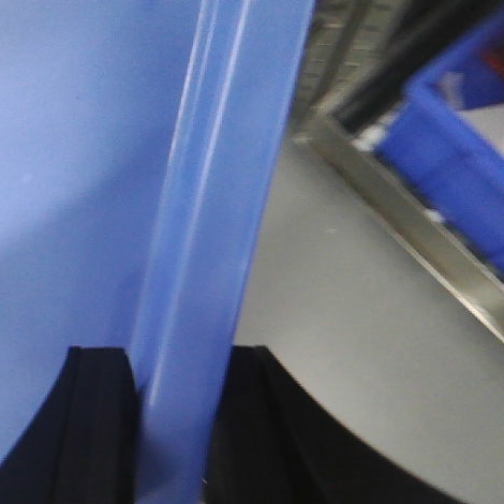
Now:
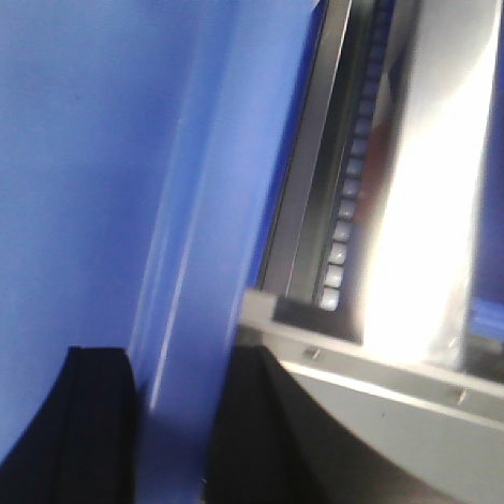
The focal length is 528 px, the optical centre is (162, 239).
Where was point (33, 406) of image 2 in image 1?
[34, 406]
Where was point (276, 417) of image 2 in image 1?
on the gripper
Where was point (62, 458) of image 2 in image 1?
on the gripper
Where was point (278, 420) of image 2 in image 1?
on the gripper
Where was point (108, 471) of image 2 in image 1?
on the gripper
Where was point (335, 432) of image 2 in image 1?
on the gripper
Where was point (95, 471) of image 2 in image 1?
on the gripper
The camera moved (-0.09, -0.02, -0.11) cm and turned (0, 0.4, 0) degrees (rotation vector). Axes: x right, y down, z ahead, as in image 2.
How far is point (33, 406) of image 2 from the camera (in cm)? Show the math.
Same point in image 1: (34, 406)
Lens distortion: small
Corrected for the turn = (34, 406) rotated by (0, -0.4, 0) degrees = (30, 406)
Shift in x = 30 - 33 = -3 px, too small to triangulate
Depth by eye ≈ 20.1 cm
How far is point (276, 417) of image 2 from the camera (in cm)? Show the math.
Same point in image 1: it moves with the camera, so can't triangulate
Depth by eye ≈ 8.7 cm
